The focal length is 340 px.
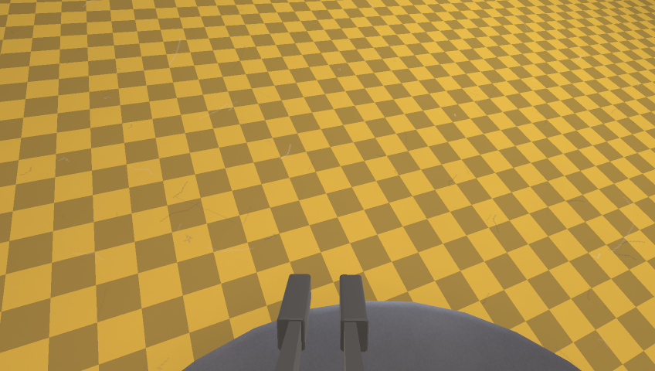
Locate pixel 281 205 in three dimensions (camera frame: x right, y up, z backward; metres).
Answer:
(-0.026, -0.012, -0.196)

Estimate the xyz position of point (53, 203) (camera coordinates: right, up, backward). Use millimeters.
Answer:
(-141, -9, -176)

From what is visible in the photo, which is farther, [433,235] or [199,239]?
[433,235]

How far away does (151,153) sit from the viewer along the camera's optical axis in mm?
204

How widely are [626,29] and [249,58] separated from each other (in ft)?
1.534

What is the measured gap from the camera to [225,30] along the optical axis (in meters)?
0.293

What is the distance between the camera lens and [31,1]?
27.6cm

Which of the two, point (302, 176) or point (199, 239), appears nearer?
point (199, 239)

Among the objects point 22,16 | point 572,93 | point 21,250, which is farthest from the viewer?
point 572,93

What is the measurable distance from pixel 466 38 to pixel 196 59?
0.262 meters

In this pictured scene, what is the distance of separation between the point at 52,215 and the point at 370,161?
0.584 ft

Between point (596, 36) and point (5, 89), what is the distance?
0.561 meters

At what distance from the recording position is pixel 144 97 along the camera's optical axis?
231 mm

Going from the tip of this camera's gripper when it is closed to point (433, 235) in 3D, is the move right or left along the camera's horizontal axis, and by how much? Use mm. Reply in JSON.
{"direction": "right", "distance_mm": 63}

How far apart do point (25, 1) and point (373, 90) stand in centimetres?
28.8

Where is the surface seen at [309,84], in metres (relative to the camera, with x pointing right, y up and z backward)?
(-0.014, 0.078, -0.266)

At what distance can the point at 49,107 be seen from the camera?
21.4cm

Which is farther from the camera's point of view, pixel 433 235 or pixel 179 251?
pixel 433 235

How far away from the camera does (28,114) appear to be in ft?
0.681

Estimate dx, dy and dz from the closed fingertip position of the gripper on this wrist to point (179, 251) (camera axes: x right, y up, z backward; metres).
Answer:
(-0.073, 0.010, -0.028)

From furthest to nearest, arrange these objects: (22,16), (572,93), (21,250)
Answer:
(572,93) → (22,16) → (21,250)

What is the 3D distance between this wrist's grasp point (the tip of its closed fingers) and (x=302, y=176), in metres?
0.084

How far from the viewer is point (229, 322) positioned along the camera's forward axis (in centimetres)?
15.4

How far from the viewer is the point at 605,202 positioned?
0.236 m

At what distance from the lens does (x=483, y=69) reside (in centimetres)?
31.8

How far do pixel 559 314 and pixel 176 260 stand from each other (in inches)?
7.86
